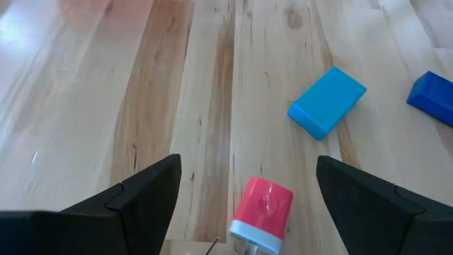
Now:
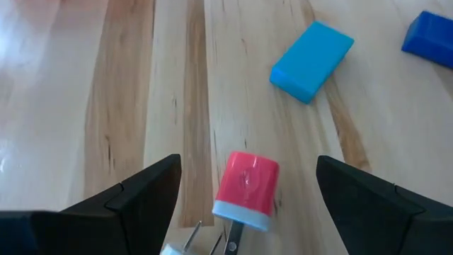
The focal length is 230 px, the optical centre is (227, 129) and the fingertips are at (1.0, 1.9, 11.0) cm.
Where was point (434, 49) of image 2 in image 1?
[435, 107]
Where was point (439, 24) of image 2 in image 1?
[442, 85]
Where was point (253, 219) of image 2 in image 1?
[267, 241]
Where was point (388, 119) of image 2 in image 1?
[391, 165]
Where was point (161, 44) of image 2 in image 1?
[192, 66]
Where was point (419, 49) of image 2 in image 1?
[422, 105]
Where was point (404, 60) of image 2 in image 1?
[409, 112]
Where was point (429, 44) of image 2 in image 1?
[431, 102]
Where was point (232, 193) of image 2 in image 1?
[249, 214]
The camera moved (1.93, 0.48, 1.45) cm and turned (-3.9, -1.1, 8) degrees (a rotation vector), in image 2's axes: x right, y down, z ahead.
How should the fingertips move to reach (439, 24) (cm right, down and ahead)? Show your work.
Match in image 1: (442, 85)
Lens distortion: small, but the shift is too small to rely on once the turn is undone
Depth by eye ≈ 18.5 cm
Right of the camera ≈ 17.3 cm
Down from the camera ≈ -8.5 cm
Offset = (right, down, depth) - fingertips = (17.3, -8.5, 18.5) - (1.0, 1.9, 11.0) = (16.3, -10.4, 7.5) cm
Would the fingertips close on that exact spot? no
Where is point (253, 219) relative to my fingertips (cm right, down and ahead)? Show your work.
Match in image 1: (267, 241)
Lens distortion: small
With the camera's turn undone = (267, 241) rotated by (3.9, 1.1, -8) degrees = (284, 216)
Shift in x = 284 - 253 = 31 px
Pixels from centre = 284 - 227 = 57 px
Depth = (focal length · move right - pixels from centre · move ahead) / shift = (230 · 1.93 - 57 · 1.45) / 31 = (443.9 - 82.65) / 31 = 361.25 / 31 = 11.7 cm
Right of the camera = (x - centre x) · depth / focal length = (253 - 227) · 11.7 / 230 = 1.3 cm
Down from the camera = (y - centre y) · depth / focal length = (219 - 129) · 11.7 / 230 = 4.6 cm
Offset = (right, down, depth) - fingertips = (1.3, 4.6, 11.7) - (1.0, 1.9, 11.0) = (0.3, 2.7, 0.7) cm
Would the fingertips close on that exact spot? no
